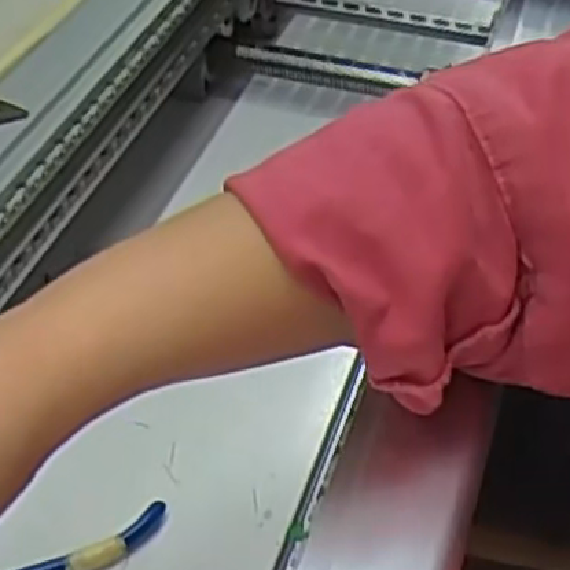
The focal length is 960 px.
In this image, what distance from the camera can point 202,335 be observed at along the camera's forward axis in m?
0.272

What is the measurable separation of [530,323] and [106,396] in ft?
0.444

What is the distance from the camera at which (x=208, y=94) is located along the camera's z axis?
0.703 metres

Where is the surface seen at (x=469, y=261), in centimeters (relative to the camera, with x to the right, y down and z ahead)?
(5.4, -0.6, 28.2)

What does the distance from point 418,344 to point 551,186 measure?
0.059 meters

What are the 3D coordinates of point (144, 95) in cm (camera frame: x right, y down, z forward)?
(-7.9, -10.5, 55.4)

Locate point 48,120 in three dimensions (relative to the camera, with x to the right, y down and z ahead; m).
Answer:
(-0.114, -0.078, 0.474)

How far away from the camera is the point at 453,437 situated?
324 millimetres

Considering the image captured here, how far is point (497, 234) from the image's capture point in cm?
28.6

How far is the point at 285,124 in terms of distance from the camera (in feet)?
2.267

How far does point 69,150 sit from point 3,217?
0.210 feet

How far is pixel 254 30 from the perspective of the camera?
29.16 inches

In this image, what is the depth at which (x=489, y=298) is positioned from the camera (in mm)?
294

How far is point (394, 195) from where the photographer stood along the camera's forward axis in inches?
10.98

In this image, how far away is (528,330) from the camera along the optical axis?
12.08 inches
